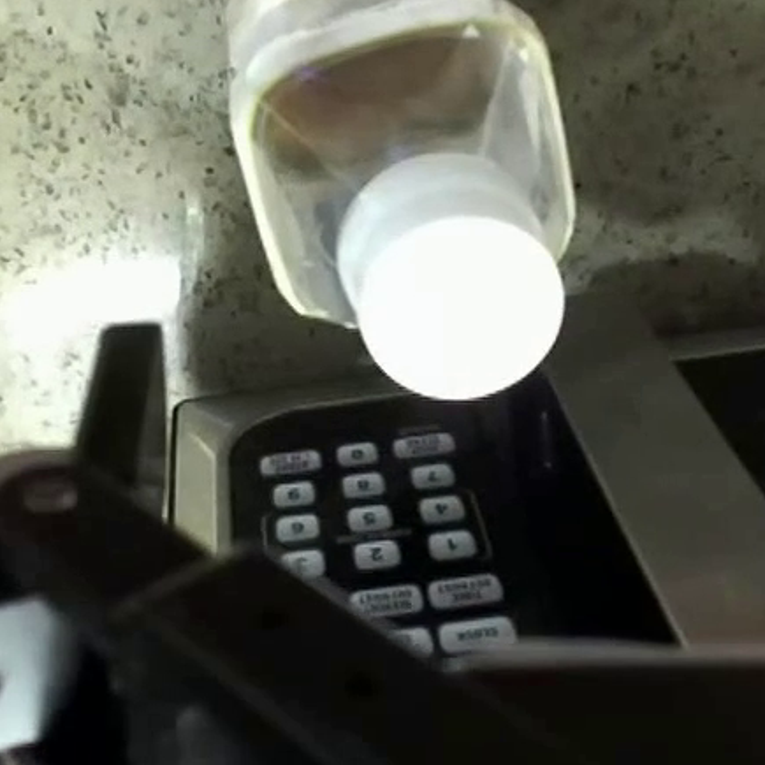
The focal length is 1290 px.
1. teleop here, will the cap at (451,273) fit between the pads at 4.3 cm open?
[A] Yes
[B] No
A
